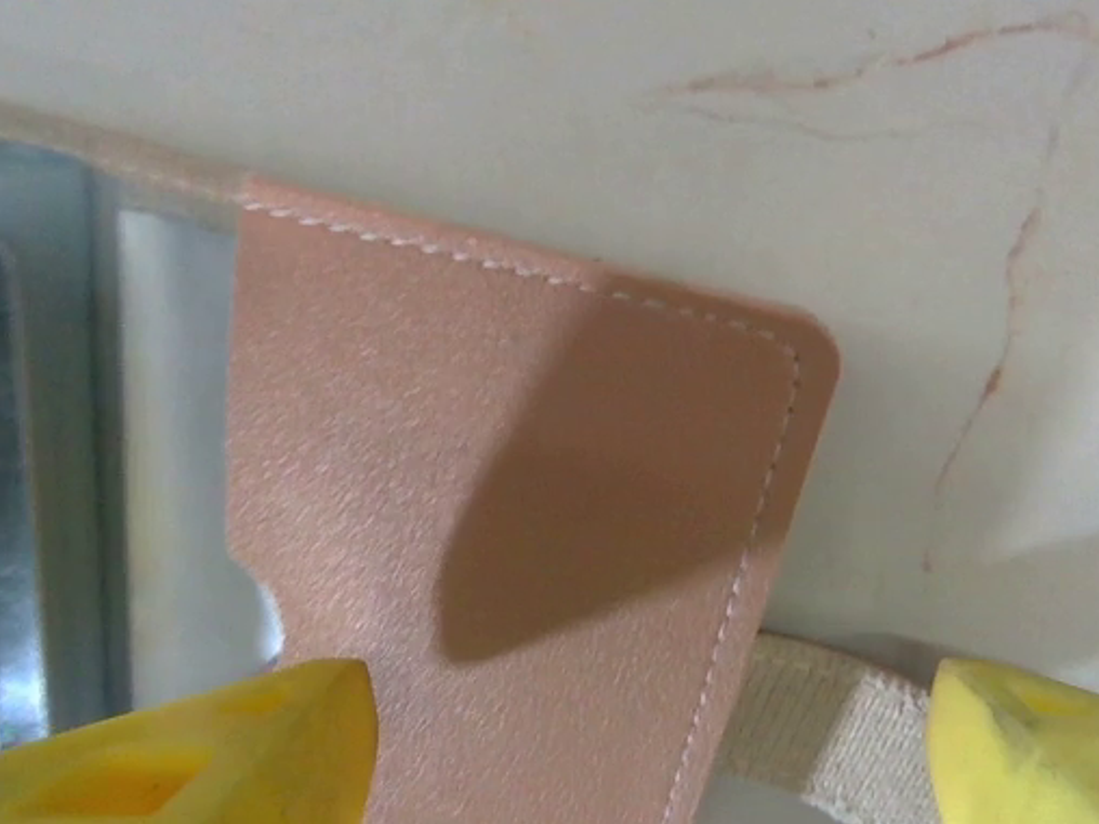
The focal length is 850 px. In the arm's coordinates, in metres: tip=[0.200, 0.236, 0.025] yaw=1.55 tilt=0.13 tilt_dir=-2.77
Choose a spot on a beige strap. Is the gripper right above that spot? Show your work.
Beige strap: pixel (842, 736)
Where the gripper would land: (654, 682)
Gap right in the image ≈ 0.023 m
Gap up in the image ≈ -0.013 m
Image right, in the arm's axes = (cos(yaw), sin(yaw)) = (cos(1.55), sin(1.55)) = (0.021, 1.000)
Image up, in the arm's axes = (-sin(yaw), cos(yaw)) = (-1.000, 0.021)
Move = gap right × image right + gap up × image up = 0.023 × (0.021, 1.000) + (-0.013) × (-1.000, 0.021) = (0.013, 0.023) m
Goal = tip + move = (0.200, 0.236) + (0.013, 0.023) = (0.213, 0.259) m
Distance to move = √(0.013² + 0.023²) = 0.026 m
Lined up (within 0.02 m)? 0.026 ≥ 0.02, so no
